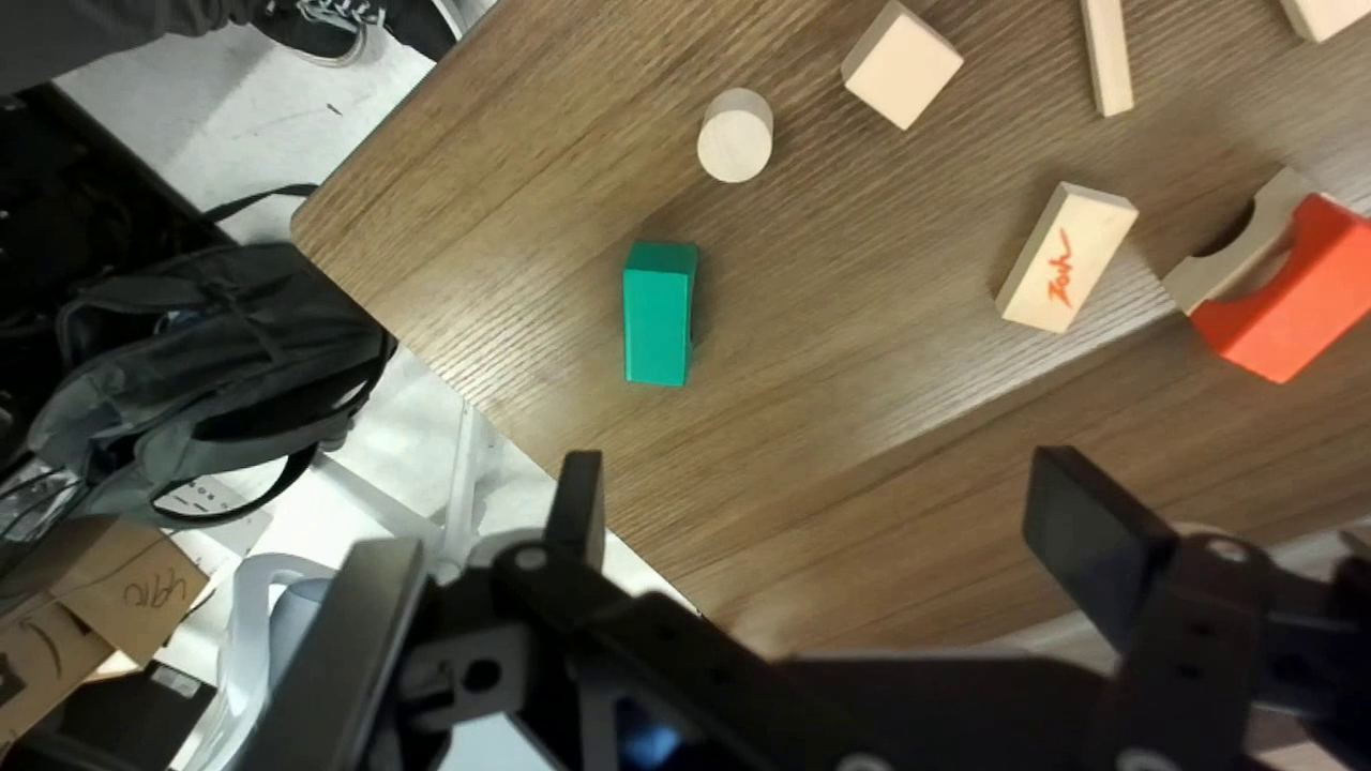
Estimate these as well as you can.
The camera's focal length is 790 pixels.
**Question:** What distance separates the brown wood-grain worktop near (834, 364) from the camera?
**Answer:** 38.8 centimetres

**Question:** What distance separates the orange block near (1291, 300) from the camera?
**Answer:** 28.2 centimetres

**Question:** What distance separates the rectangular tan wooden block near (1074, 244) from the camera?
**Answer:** 32.4 centimetres

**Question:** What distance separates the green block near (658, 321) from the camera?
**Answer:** 34.8 centimetres

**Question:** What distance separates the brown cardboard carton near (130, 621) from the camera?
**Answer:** 121.6 centimetres

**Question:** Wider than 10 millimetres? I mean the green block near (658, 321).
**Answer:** yes

